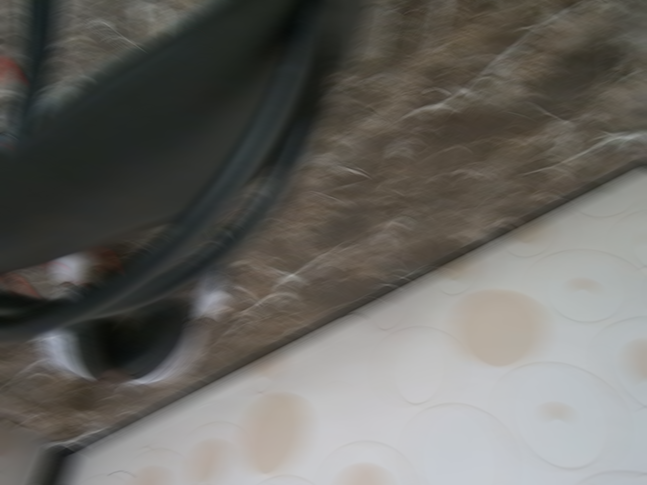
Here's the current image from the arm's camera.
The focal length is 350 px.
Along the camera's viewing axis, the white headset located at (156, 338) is 0.409 m out.
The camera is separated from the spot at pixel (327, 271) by 0.482 m.
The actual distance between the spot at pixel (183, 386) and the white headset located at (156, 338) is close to 0.185 m.
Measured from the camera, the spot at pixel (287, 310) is 0.508 m away.
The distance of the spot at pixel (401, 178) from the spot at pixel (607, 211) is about 0.304 m.
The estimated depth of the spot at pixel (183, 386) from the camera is 0.556 m.
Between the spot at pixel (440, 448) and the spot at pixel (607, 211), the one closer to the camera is the spot at pixel (440, 448).
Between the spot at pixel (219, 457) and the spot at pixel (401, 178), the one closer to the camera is the spot at pixel (401, 178).
